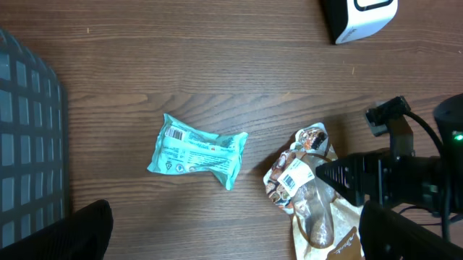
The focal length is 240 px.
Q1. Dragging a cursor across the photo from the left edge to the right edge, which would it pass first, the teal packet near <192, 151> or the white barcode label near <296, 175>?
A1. The teal packet.

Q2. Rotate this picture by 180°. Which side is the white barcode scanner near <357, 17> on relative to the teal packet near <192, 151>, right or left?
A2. Left.

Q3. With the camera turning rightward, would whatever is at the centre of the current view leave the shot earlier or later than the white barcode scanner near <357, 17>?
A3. Earlier.

